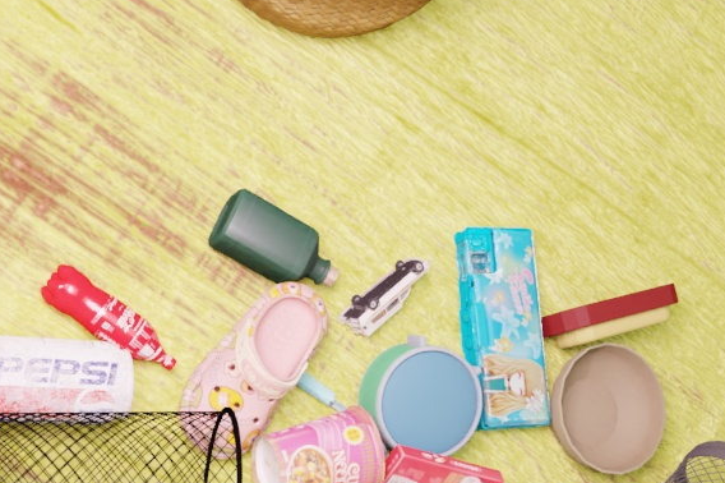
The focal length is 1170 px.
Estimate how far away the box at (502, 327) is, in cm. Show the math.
Edge pixels: (491, 228), (510, 427)
Real size ≈ 22.6 cm
Apparent size = sqrt((510 - 491)^2 + (427 - 228)^2) = 200 px
Depth = focal length * real size / apparent size = 1170 * 22.6 / 200 = 132.2 cm
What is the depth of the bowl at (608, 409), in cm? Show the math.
Edge pixels: (610, 343), (610, 474)
Real size ≈ 15.2 cm
Apparent size = 474 - 343 = 131 px
Depth = focal length * real size / apparent size = 1170 * 15.2 / 131 = 135.8 cm
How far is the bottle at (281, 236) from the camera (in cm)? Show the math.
Edge pixels: (221, 210), (337, 275)
Real size ≈ 13.6 cm
Apparent size = sqrt((337 - 221)^2 + (275 - 210)^2) = 133 px
Depth = focal length * real size / apparent size = 1170 * 13.6 / 133 = 119.6 cm
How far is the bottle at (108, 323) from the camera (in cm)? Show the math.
Edge pixels: (49, 277), (174, 366)
Real size ≈ 14.6 cm
Apparent size = sqrt((174 - 49)^2 + (366 - 277)^2) = 153 px
Depth = focal length * real size / apparent size = 1170 * 14.6 / 153 = 111.6 cm
